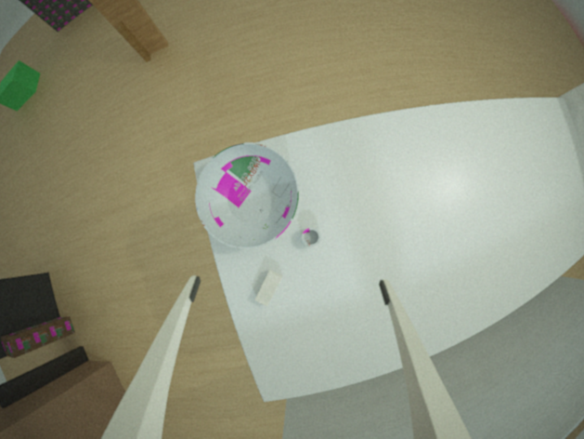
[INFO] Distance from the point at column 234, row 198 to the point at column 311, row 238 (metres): 0.164
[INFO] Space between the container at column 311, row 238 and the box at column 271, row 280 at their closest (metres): 0.073
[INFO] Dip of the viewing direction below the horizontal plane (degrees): 87
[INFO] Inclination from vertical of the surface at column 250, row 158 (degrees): 43
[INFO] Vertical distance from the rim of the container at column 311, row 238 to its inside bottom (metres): 0.017
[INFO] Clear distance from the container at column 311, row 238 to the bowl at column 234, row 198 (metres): 0.035
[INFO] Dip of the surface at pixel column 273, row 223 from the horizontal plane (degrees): 42
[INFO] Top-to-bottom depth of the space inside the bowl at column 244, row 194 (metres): 0.055
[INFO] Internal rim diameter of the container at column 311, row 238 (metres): 0.026
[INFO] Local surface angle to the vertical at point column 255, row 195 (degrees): 90
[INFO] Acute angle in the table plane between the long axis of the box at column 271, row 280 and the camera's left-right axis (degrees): 64
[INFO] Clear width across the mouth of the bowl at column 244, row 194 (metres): 0.176
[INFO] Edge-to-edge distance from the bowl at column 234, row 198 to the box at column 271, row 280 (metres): 0.056
